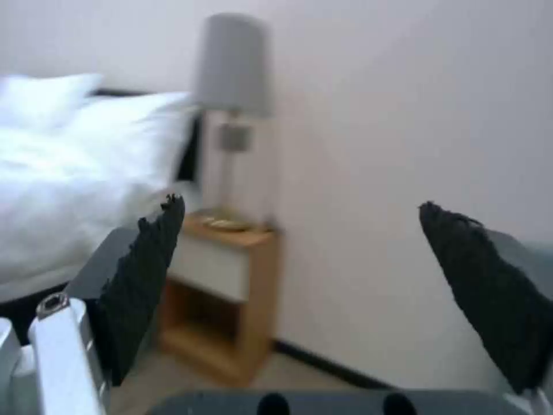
Prompt: Identify whichever of point (78, 78) and point (93, 170) lies farther from the camera.
Response: Looking at point (78, 78) and point (93, 170), the one further back is point (78, 78).

Prompt: Compute the depth of point (224, 168) in camera coordinates. I need it in meters.
Response: The z-distance from the camera to point (224, 168) is 1.391 metres.

Prompt: Which is closer to the camera if you compare point (224, 117) and point (538, 33)?
Response: When point (224, 117) and point (538, 33) are compared by distance to the camera, the closer is point (538, 33).

Prompt: Checking: how far is point (450, 314) from my camera right now? I need it in meters.
Response: Point (450, 314) appears at a camera distance of 1.036 metres.

Prompt: How far apart, point to point, are point (450, 314) and point (224, 168)? I need it in meters.
Response: A straight line from point (450, 314) to point (224, 168) would be 1.068 metres long.

Prompt: How far is point (361, 287) from where the picture was taken? I need it in meters.
Response: Point (361, 287) appears at a camera distance of 1.160 metres.

Prompt: Could you tell me how far apart point (78, 78) and point (93, 170) really are? I need it in meters.
Response: Measured point to point, point (78, 78) and point (93, 170) are 0.996 metres apart.

